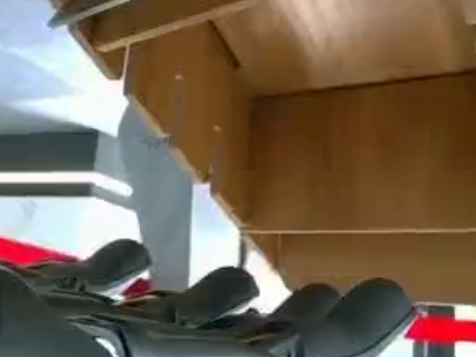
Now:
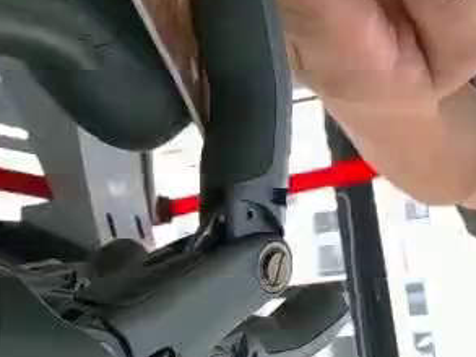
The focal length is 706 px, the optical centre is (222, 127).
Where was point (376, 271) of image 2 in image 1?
out of view
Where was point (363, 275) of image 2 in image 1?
out of view
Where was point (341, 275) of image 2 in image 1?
out of view
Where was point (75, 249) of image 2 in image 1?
out of view
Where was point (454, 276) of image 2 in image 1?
out of view
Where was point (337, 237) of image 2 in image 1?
[408, 355]
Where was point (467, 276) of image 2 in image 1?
out of view
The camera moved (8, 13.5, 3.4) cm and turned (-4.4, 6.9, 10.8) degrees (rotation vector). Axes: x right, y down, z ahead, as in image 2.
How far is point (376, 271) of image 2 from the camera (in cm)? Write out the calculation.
Same point in image 1: out of view, so can't triangulate
Depth by eye ≈ 329.4 cm
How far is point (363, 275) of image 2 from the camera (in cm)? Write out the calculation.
Same point in image 1: out of view, so can't triangulate
Depth by eye ≈ 328.9 cm
